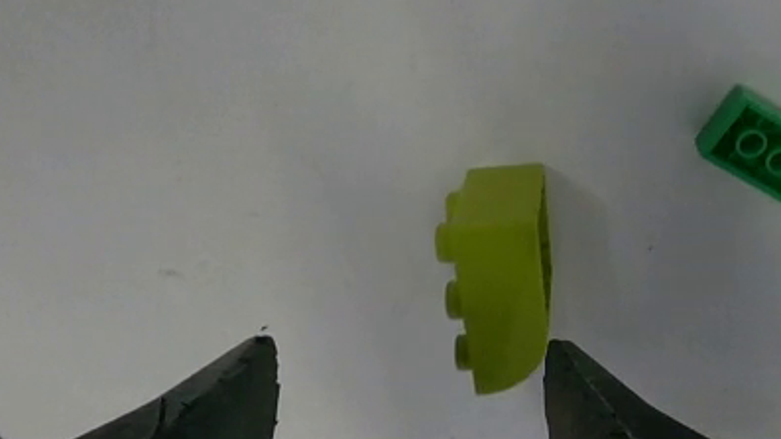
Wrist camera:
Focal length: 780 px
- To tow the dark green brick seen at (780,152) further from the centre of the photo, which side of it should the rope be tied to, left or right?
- Right.
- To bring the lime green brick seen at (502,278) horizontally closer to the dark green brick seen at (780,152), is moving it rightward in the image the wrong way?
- No.
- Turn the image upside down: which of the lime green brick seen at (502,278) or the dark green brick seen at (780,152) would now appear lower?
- The dark green brick.
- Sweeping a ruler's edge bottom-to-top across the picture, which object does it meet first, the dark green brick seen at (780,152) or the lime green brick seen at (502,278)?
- The lime green brick.
